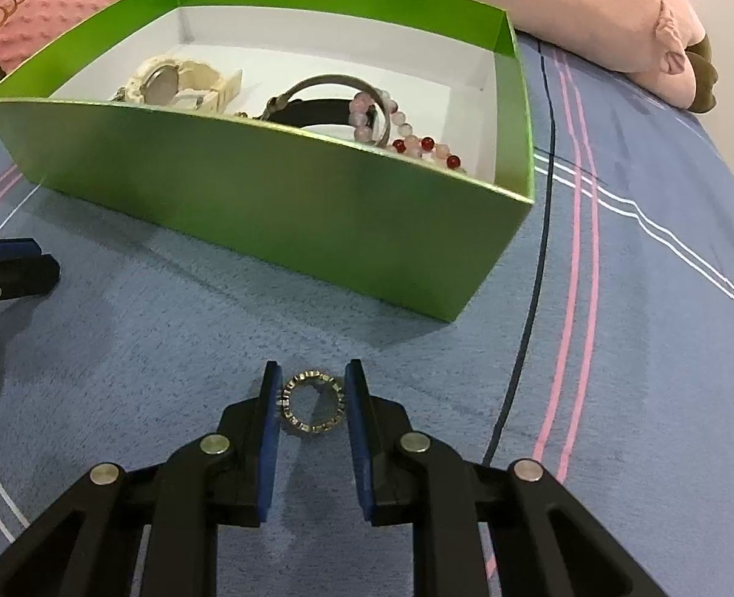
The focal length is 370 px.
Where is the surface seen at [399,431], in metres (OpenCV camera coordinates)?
(0.009, 0.034, 0.092)

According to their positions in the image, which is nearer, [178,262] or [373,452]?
[373,452]

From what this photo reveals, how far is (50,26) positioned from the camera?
0.176 metres

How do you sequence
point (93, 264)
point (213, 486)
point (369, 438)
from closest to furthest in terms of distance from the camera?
point (213, 486) → point (369, 438) → point (93, 264)

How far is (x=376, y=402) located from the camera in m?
0.104

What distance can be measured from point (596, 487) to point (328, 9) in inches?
13.08

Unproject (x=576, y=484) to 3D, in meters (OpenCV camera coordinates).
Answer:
(0.090, 0.077, 0.124)

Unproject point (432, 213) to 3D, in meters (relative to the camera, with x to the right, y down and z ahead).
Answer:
(0.019, -0.024, 0.104)

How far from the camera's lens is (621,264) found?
18.4cm

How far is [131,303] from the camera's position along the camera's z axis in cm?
13.8

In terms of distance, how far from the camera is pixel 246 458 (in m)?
0.073

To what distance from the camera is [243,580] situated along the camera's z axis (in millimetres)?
96

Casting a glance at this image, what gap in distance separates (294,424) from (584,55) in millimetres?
509

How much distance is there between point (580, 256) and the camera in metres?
0.182

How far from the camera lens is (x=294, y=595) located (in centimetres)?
9.6

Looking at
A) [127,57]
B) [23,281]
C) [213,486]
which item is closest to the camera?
[213,486]

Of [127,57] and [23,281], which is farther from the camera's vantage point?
[127,57]

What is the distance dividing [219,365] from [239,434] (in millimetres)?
58

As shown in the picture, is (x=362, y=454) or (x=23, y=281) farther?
(x=23, y=281)

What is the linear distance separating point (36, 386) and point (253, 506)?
130 millimetres

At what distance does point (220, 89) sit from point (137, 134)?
0.104 meters

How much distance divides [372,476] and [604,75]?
20.52 inches

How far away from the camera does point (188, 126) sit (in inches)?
3.84
